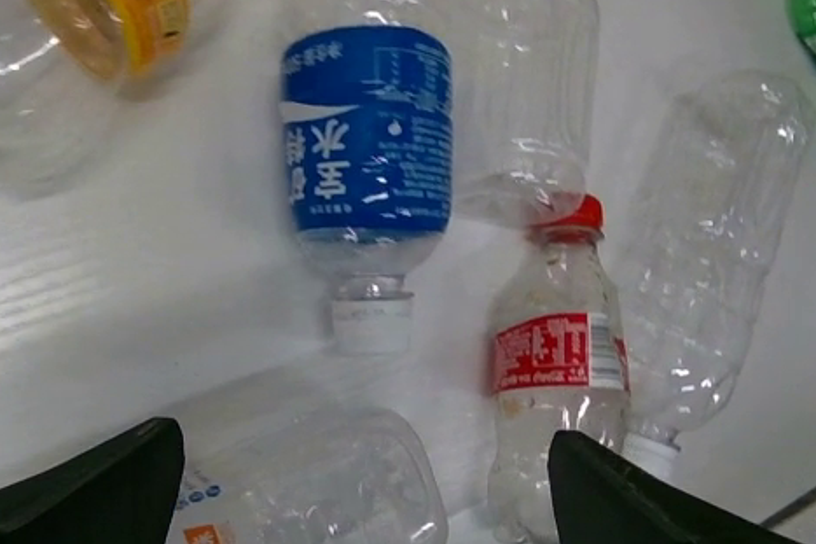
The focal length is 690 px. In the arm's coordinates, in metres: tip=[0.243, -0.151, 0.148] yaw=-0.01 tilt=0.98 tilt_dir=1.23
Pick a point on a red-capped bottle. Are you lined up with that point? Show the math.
Red-capped bottle: at (551, 373)
Spot straight below the gripper: (227, 408)
Error right in the picture ≈ 0.121 m
Error up in the picture ≈ 0.015 m
Picture right, in the arm's axes = (cos(yaw), sin(yaw)) = (cos(-0.01), sin(-0.01)) = (1.000, -0.010)
Picture up, in the arm's axes = (-sin(yaw), cos(yaw)) = (0.010, 1.000)
Move = error right × picture right + error up × picture up = 0.121 × (1.000, -0.010) + 0.015 × (0.010, 1.000) = (0.121, 0.014) m
Target = tip + move = (0.243, -0.151) + (0.121, 0.014) = (0.364, -0.137) m
Distance to move = √(0.121² + 0.014²) = 0.122 m
Lined up (within 0.02 m)? 0.122 ≥ 0.02, so no
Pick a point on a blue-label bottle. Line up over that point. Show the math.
Blue-label bottle: at (367, 146)
Spot straight below the gripper: (227, 408)
Error right in the picture ≈ 0.032 m
Error up in the picture ≈ 0.091 m
Picture right, in the arm's axes = (cos(yaw), sin(yaw)) = (cos(-0.01), sin(-0.01)) = (1.000, -0.010)
Picture up, in the arm's axes = (-sin(yaw), cos(yaw)) = (0.010, 1.000)
Move = error right × picture right + error up × picture up = 0.032 × (1.000, -0.010) + 0.091 × (0.010, 1.000) = (0.033, 0.091) m
Target = tip + move = (0.243, -0.151) + (0.033, 0.091) = (0.276, -0.060) m
Distance to move = √(0.033² + 0.091²) = 0.097 m
Lined up before moving (within 0.02 m)? 0.097 ≥ 0.02, so no
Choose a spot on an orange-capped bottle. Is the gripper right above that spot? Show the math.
Orange-capped bottle: at (93, 7)
Spot straight below the gripper: (227, 408)
Error right in the picture ≈ -0.054 m
Error up in the picture ≈ 0.126 m
Picture right, in the arm's axes = (cos(yaw), sin(yaw)) = (cos(-0.01), sin(-0.01)) = (1.000, -0.010)
Picture up, in the arm's axes = (-sin(yaw), cos(yaw)) = (0.010, 1.000)
Move = error right × picture right + error up × picture up = -0.054 × (1.000, -0.010) + 0.126 × (0.010, 1.000) = (-0.053, 0.127) m
Target = tip + move = (0.243, -0.151) + (-0.053, 0.127) = (0.190, -0.024) m
Distance to move = √((-0.053)² + 0.127²) = 0.138 m
Lined up (within 0.02 m)? 0.138 ≥ 0.02, so no
